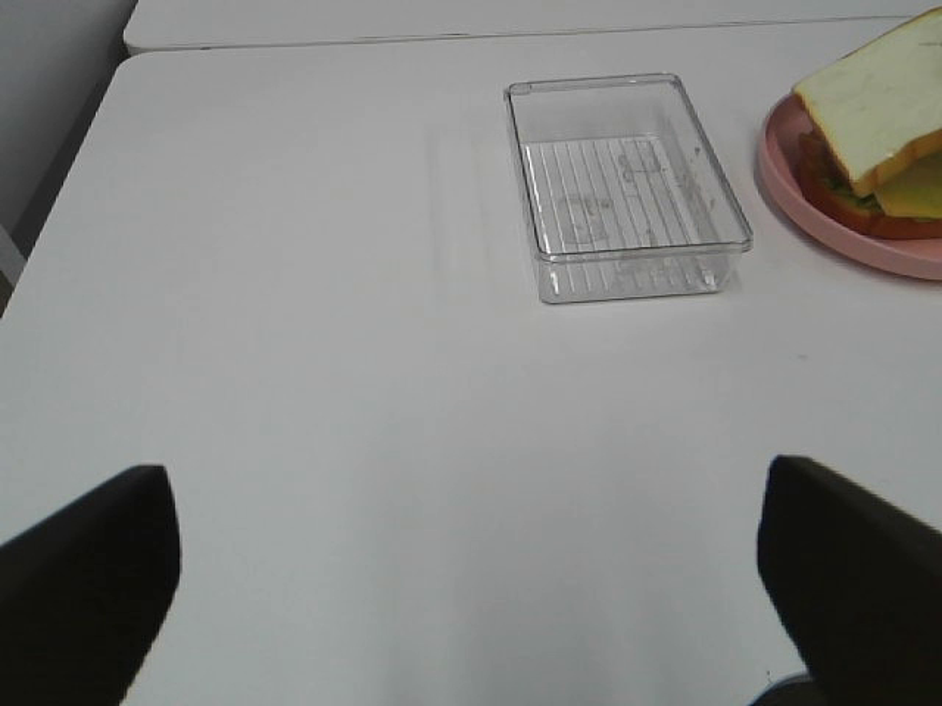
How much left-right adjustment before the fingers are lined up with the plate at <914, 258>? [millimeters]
284 mm right, more or less.
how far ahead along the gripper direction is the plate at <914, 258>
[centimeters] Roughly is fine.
About 34 cm along the axis.
